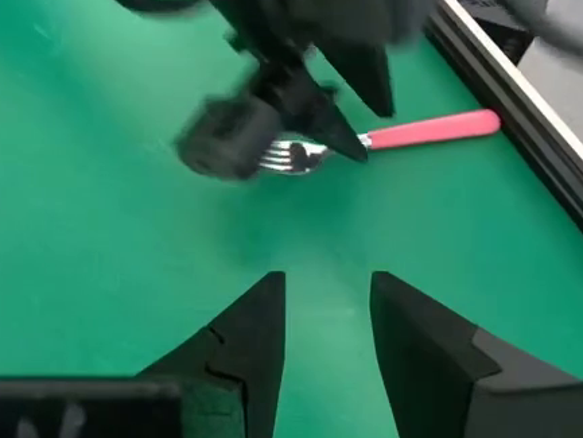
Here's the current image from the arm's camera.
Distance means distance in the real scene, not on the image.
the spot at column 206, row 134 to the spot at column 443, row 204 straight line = 6.6 inches
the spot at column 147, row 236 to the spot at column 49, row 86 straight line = 6.4 inches
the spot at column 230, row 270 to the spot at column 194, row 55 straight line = 7.3 inches
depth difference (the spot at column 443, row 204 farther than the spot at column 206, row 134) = 3.0 inches
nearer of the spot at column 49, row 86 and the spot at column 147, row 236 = the spot at column 147, row 236
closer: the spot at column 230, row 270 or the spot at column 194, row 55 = the spot at column 230, row 270
